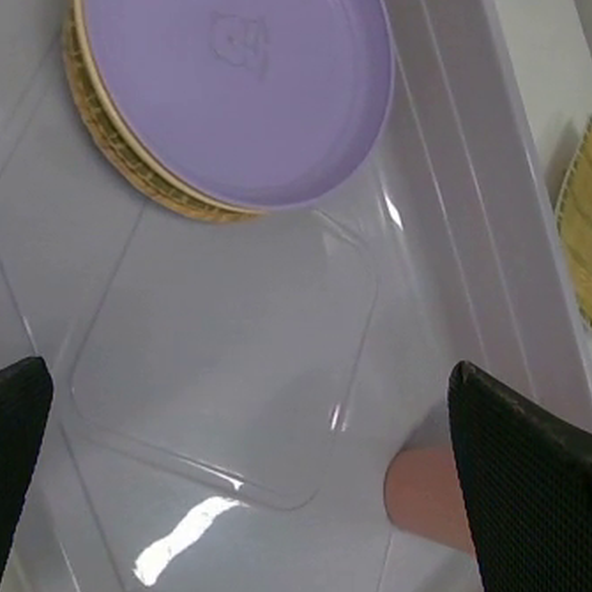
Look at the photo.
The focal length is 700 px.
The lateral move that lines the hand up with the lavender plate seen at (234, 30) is 0.018 m to the left.
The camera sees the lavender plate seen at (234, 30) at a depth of 0.396 m.
